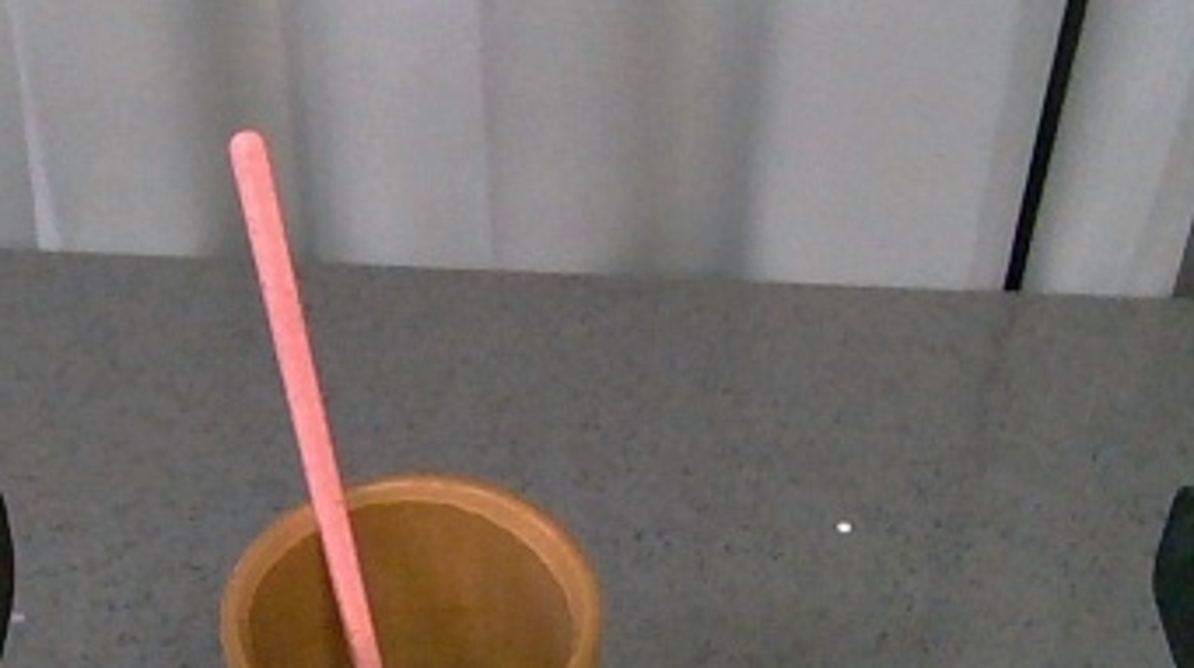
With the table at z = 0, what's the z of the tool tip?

27.4 cm

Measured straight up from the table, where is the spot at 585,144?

6.1 cm

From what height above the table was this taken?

34.4 cm

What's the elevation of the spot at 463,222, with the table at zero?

2.4 cm

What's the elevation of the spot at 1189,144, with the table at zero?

7.5 cm

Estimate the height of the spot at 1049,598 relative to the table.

0.0 cm

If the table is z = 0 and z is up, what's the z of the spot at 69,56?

10.1 cm

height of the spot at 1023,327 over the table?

0.0 cm

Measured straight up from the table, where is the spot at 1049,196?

3.9 cm

